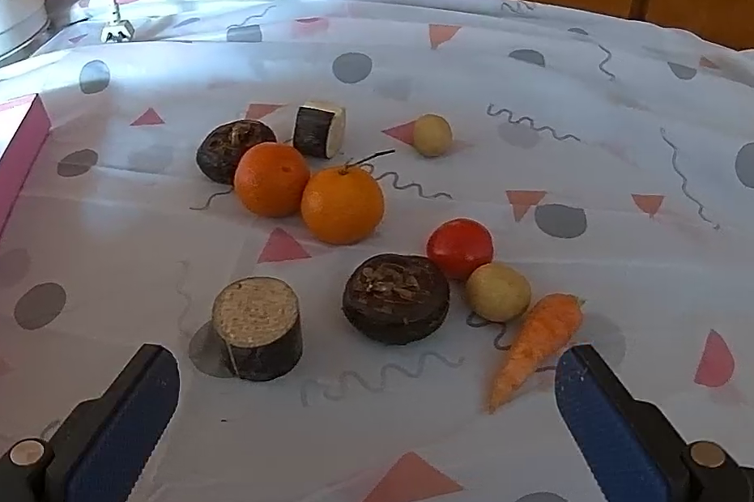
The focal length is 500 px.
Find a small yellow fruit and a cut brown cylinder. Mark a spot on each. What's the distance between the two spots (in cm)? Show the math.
Small yellow fruit: at (496, 288), depth ≈ 20.3 cm
Cut brown cylinder: at (257, 310), depth ≈ 18.5 cm
Gap in the image plane ≈ 9.6 cm
Depth gap = 20.3 − 18.5 = 1.8 cm
Distance = √(gap in the image plane² + depth gap²) = √(9.6² + 1.8²) = 9.8 cm
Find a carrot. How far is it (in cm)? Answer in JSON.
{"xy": [549, 325], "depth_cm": 18.9}
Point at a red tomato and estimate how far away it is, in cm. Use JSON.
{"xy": [459, 244], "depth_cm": 22.1}
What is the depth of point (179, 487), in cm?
14.8
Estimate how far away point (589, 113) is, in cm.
32.3
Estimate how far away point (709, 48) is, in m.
0.402
